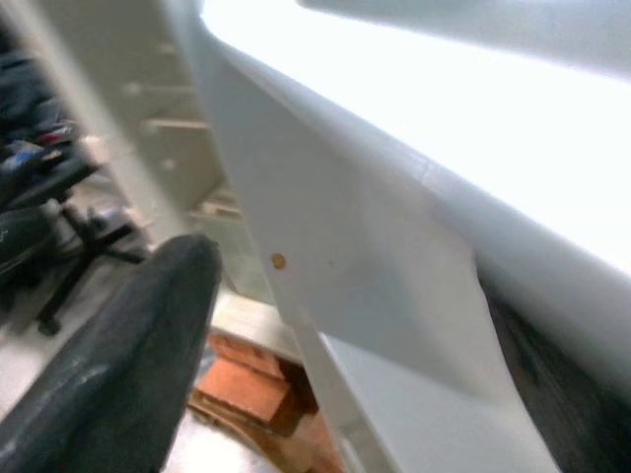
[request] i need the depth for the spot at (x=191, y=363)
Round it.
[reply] about 3 in
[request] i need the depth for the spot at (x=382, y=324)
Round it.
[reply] about 11 in
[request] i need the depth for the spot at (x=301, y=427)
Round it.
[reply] about 34 in
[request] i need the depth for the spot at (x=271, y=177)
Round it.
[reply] about 10 in
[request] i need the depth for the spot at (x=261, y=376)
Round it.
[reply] about 36 in
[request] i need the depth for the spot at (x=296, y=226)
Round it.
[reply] about 11 in
